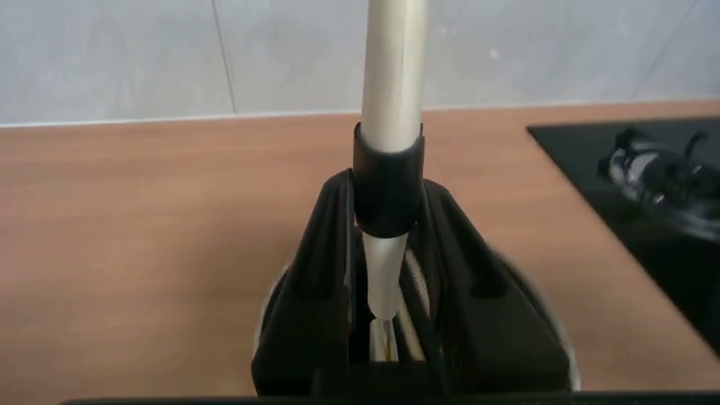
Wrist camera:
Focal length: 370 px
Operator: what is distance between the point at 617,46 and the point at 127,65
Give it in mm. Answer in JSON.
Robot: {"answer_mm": 726}
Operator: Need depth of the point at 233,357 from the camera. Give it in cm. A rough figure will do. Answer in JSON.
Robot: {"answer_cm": 32}
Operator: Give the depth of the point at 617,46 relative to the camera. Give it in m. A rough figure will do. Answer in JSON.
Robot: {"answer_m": 0.55}
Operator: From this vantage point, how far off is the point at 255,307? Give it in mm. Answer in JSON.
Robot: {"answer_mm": 360}
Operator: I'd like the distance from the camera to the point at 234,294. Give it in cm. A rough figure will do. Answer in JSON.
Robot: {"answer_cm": 37}
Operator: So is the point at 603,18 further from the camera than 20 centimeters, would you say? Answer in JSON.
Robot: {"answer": true}
